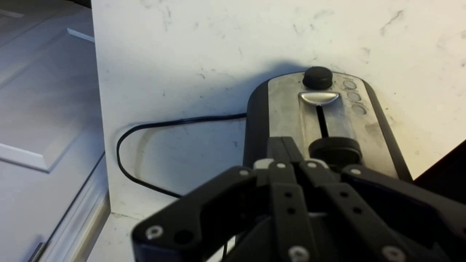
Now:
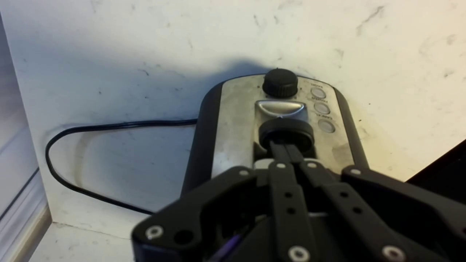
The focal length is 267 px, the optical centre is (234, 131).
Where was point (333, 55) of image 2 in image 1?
[361, 53]
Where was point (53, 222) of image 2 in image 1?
[111, 212]
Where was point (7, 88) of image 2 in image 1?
[63, 99]
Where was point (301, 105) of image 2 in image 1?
[336, 94]
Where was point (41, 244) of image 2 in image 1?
[103, 231]
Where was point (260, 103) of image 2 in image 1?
[302, 94]
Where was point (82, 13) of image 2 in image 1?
[156, 31]
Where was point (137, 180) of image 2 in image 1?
[188, 171]
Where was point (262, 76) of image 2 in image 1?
[301, 73]
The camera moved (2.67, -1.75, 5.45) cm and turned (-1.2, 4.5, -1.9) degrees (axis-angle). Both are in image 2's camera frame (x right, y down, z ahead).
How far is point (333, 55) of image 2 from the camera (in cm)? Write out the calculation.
Same point in image 1: (361, 53)
Lens distortion: small
Corrected for the turn = (361, 53) rotated by (1.2, -4.5, 1.9) degrees = (339, 53)
Disparity in x = 339 - 333 = 6 px, too small to triangulate
Estimated depth ~ 24.3 cm
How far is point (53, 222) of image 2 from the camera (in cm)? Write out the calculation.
Same point in image 1: (111, 212)
Lens distortion: small
Corrected for the turn = (111, 212) rotated by (1.2, -4.5, 1.9) degrees = (83, 205)
Disparity in x = 83 - 53 = 30 px
Pixels from centre = 83 - 234 = -151 px
Depth = (focal length * move right - pixels from centre * move ahead) / disparity = (267 * 2.67 - (-151) * 5.45) / 30 = (712.89 - (-822.95)) / 30 = 1535.84 / 30 = 51.2 cm
